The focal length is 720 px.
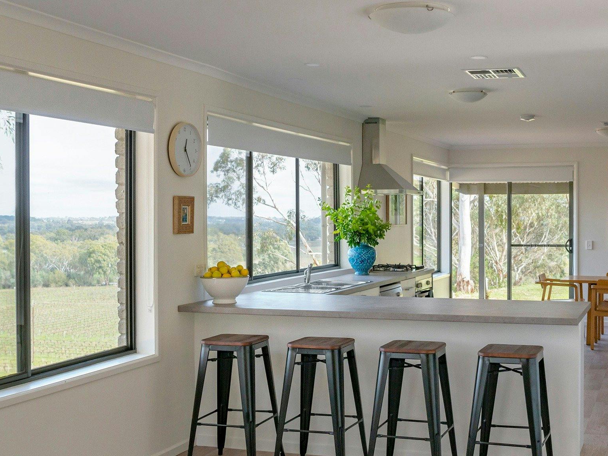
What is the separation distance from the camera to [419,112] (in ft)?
21.2

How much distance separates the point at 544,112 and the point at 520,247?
3.68 metres

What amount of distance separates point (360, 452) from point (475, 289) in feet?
20.2

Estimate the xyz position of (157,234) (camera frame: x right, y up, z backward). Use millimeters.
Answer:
(-834, -37, -4094)

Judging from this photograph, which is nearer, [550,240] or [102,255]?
[102,255]

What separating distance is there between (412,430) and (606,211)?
634 centimetres

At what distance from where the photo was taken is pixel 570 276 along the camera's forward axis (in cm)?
849

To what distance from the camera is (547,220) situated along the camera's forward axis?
975 centimetres

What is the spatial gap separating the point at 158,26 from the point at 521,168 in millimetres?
7123

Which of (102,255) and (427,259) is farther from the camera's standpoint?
(427,259)

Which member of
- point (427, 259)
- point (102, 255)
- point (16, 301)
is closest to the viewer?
point (16, 301)

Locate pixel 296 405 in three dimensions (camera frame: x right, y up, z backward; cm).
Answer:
(-5, -107, -433)

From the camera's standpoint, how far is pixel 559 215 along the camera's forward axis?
31.7ft

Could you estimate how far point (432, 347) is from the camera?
3620 mm

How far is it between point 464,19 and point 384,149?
3568mm

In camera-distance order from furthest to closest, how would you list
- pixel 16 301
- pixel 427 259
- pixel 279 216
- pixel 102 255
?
pixel 427 259 → pixel 279 216 → pixel 102 255 → pixel 16 301

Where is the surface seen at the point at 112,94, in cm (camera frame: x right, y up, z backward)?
(-99, 69, -374)

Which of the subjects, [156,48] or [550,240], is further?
[550,240]

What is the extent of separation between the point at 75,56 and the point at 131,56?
423 millimetres

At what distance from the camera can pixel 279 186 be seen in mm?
5870

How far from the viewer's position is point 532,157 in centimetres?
963

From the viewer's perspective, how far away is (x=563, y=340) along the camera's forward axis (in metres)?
3.80

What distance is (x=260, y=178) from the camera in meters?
5.61
